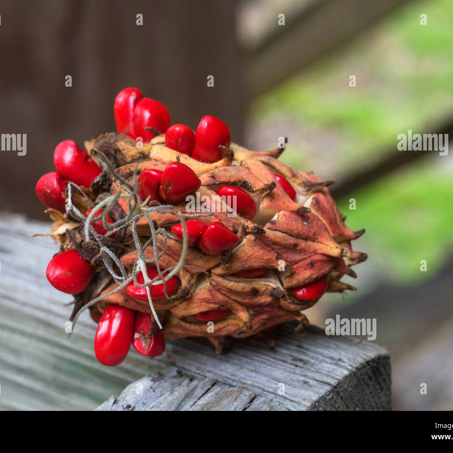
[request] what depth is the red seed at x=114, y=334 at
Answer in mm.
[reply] 240 mm
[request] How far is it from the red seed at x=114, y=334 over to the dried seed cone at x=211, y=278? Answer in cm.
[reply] 3.0 cm
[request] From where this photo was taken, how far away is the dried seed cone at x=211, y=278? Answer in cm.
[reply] 23.4 cm
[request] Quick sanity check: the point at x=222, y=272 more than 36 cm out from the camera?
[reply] no
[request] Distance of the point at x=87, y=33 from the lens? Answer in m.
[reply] 0.354 m
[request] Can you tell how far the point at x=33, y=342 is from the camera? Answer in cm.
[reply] 27.9 cm
